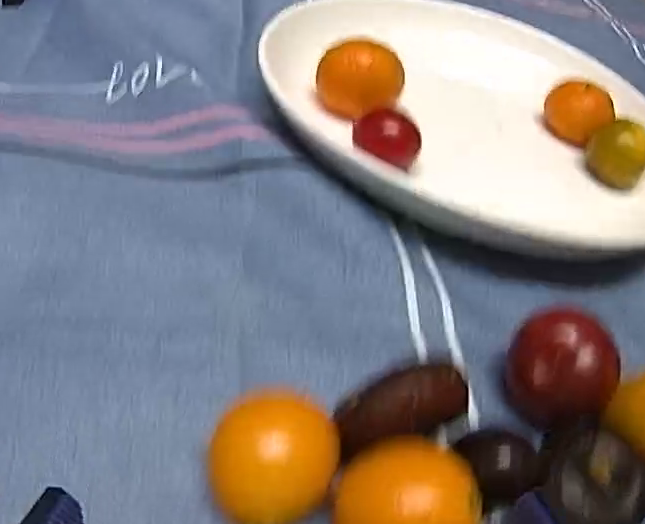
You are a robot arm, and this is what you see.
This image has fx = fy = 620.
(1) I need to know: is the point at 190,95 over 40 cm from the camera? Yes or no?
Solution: no
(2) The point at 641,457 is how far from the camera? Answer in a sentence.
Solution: The camera is 17 cm from the point at 641,457.
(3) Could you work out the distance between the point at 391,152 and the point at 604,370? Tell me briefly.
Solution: roughly 13 cm
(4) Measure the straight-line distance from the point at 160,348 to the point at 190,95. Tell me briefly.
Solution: About 15 cm.
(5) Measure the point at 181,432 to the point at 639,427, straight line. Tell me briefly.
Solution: Roughly 15 cm.
